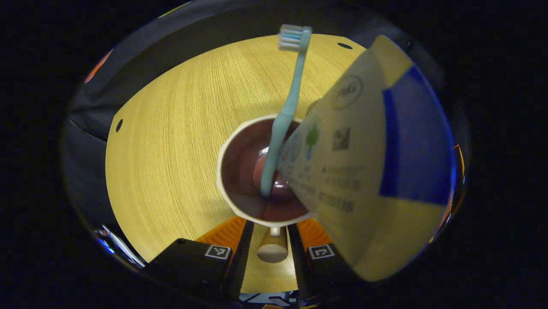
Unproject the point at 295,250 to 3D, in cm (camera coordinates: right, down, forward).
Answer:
(1.4, 6.5, 6.6)

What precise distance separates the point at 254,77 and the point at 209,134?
0.365 ft

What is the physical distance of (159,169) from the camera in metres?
0.17

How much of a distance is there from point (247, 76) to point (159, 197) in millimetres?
253

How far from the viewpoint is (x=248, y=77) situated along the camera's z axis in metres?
0.16

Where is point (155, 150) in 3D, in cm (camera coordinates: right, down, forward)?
(-20.3, -1.5, 17.2)

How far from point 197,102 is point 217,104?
0.04m

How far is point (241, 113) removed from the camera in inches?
6.68

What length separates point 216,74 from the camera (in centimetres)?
15.8

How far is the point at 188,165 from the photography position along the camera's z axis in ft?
0.56

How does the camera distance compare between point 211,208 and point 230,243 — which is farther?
point 211,208

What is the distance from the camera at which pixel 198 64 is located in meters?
0.14

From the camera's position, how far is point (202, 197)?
0.549 ft

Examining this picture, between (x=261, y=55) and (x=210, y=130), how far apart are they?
14.3 centimetres

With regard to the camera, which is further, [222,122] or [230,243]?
[222,122]

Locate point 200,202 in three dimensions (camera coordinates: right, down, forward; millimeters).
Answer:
(-103, 72, 166)

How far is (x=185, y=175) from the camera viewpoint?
0.17 m

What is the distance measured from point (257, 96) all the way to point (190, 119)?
10.7 cm

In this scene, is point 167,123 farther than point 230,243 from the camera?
Yes

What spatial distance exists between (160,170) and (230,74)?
0.660ft

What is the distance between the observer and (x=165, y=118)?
17.2 centimetres
